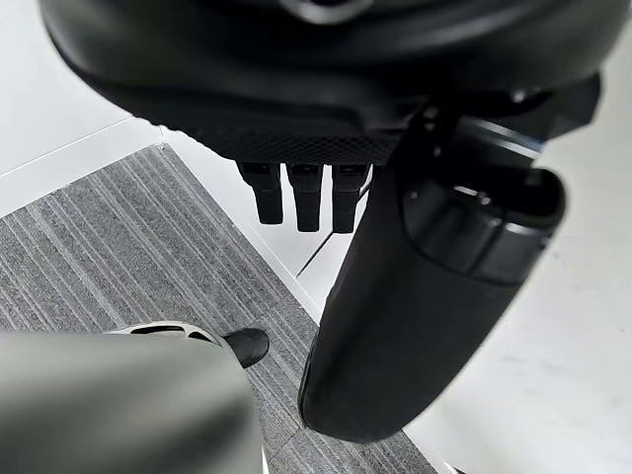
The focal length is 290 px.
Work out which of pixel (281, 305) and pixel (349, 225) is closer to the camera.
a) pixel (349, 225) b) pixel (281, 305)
a
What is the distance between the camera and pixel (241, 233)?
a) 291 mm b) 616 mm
b
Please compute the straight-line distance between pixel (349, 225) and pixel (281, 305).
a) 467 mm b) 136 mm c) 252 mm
a
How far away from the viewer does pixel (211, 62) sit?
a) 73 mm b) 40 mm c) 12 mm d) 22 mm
b
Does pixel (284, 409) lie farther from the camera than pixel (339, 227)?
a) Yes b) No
a
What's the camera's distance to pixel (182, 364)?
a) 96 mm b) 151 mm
b
